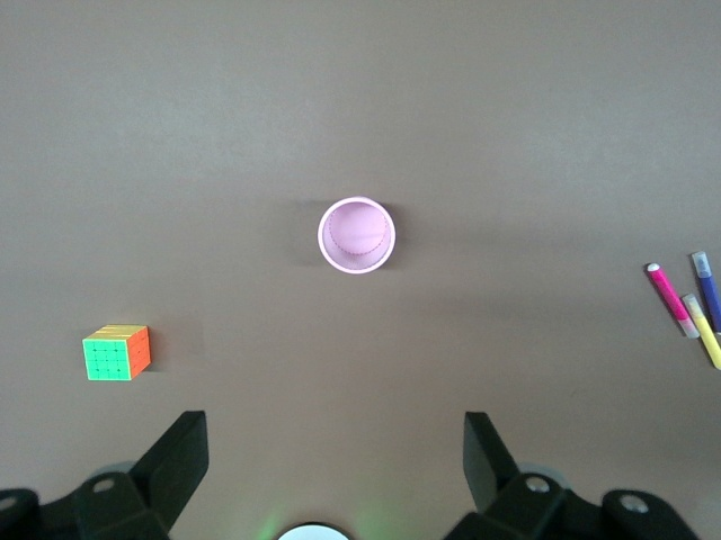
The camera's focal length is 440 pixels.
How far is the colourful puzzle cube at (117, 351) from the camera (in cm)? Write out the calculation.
Actual span ~ 7.7 cm
Edge pixels: (117, 325), (117, 379)
Span in the image = 379 - 325 = 54 px
Distance from the camera = focal length * actual span / span in the image = 440 * 7.7 / 54 = 62.7 cm
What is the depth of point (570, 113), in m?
0.57
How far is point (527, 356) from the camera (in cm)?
64.6
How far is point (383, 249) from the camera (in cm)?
54.2
